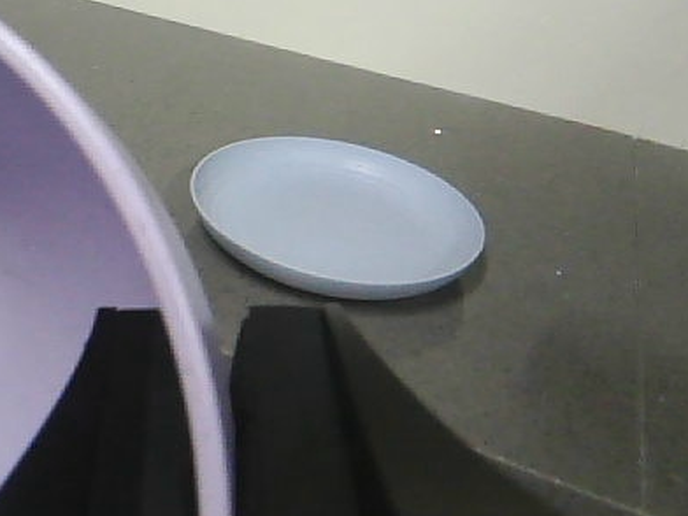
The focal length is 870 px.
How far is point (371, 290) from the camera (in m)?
0.568
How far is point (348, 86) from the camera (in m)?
0.997
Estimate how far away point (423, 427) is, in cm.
8.7
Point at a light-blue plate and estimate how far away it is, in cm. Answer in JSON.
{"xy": [332, 218], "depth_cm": 67.4}
